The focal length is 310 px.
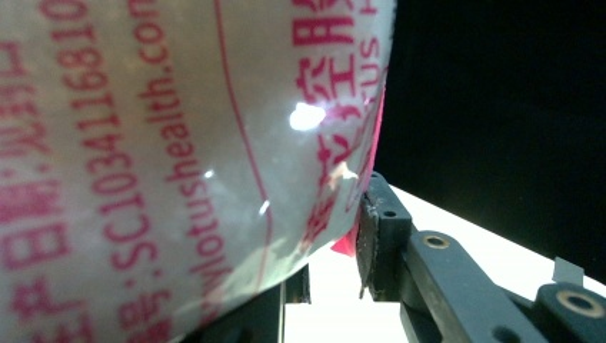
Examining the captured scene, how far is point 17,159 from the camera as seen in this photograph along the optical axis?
0.118ft

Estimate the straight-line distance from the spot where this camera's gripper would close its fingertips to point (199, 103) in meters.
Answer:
0.077

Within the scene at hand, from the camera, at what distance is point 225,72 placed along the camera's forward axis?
4.3 cm

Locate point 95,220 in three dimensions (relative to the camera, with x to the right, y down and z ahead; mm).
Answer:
(-28, 6, 41)

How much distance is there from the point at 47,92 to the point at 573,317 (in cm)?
8.4

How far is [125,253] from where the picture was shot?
43 millimetres

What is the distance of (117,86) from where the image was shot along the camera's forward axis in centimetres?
3.8

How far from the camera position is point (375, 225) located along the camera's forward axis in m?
0.077

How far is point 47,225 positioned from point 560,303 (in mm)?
82

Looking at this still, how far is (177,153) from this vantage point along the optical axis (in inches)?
1.71

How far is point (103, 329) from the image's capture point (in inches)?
1.74

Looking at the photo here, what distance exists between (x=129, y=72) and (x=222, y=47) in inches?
0.47

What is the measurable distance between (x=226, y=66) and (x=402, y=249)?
0.061 meters

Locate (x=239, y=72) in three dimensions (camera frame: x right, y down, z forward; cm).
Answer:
(-0.9, -1.4, 4.4)

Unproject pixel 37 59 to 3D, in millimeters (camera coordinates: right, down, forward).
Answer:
(-30, -13, 35)

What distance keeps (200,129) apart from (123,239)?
1.9 centimetres

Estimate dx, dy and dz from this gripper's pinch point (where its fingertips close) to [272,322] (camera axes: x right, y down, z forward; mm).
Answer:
(-15, 19, -60)

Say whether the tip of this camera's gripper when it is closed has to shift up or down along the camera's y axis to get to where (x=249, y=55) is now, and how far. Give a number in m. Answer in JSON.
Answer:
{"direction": "up", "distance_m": 0.024}

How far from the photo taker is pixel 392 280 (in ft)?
0.268

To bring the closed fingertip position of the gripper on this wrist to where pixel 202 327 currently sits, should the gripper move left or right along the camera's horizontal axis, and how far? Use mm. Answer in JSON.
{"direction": "left", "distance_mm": 27}

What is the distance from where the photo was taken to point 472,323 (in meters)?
0.049
